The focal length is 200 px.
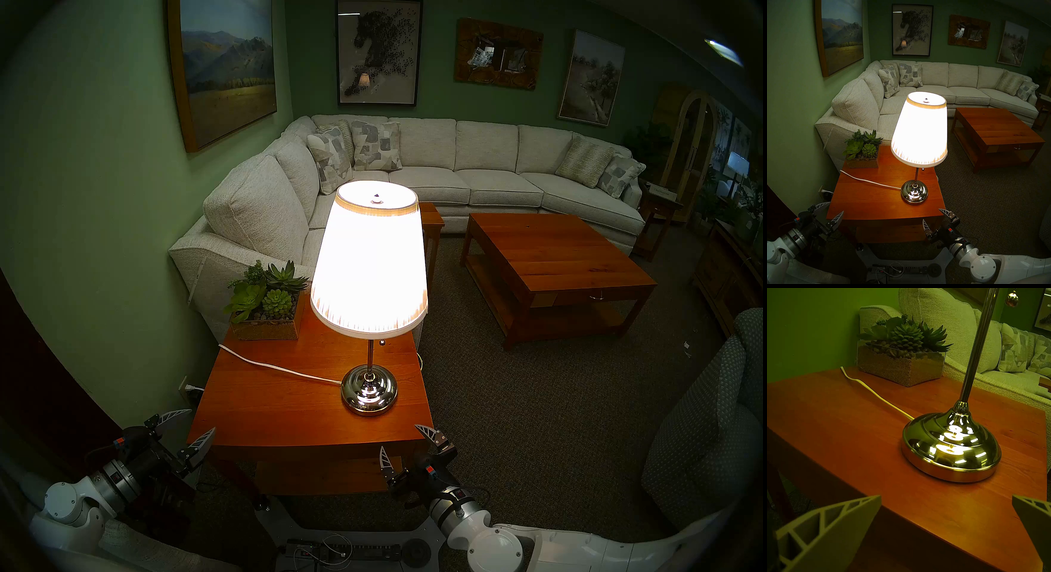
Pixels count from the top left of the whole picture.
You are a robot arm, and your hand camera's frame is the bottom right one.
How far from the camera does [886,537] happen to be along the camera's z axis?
212mm

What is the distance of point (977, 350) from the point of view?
0.722 ft

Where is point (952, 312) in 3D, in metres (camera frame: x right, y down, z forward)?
(0.198, -0.576, 0.906)

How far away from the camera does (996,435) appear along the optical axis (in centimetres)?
34.9

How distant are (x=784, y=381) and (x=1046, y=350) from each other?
238.3 centimetres

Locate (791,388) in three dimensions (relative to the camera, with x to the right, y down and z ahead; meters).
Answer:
(-0.268, -0.095, 0.451)

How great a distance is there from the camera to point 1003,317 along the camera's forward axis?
2.49m

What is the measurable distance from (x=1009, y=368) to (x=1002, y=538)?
1.93 m

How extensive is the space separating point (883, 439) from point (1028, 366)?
7.604ft

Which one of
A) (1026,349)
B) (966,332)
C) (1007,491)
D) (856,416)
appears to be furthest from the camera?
(1026,349)

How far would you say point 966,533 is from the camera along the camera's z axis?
0.561 ft

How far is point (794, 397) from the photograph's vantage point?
0.41 meters

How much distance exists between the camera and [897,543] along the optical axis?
0.20 meters

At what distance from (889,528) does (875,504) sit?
0.377 feet

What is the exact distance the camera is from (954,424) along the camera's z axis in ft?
0.84

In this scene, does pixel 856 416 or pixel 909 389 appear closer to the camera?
pixel 856 416

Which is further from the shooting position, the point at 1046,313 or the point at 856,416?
the point at 1046,313
